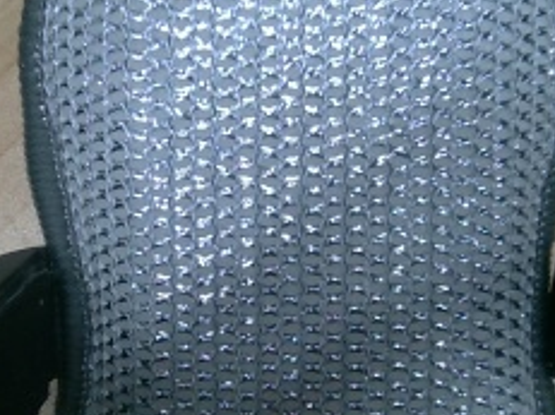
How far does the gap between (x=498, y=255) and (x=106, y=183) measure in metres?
0.06

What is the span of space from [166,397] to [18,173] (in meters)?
0.06

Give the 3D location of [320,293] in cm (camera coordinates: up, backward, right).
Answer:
(-1.3, -8.0, 0.7)

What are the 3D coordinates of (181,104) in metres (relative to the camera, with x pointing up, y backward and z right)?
(0.016, -0.079, -0.015)

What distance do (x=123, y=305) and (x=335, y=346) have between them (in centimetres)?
3.4

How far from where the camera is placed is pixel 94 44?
7.9cm

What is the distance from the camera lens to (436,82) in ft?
0.27

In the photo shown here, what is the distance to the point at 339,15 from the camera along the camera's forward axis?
0.08 meters

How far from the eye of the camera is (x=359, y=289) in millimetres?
81

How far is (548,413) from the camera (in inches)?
3.30

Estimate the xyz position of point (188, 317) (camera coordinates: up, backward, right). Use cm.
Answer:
(-1.7, -7.9, -1.4)

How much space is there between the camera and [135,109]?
0.258 feet

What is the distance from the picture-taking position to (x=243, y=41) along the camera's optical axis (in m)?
0.08

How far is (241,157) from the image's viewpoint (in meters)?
0.08

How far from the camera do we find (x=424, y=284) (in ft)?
0.27

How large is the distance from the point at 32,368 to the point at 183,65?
0.167 ft

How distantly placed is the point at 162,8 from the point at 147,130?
18 mm
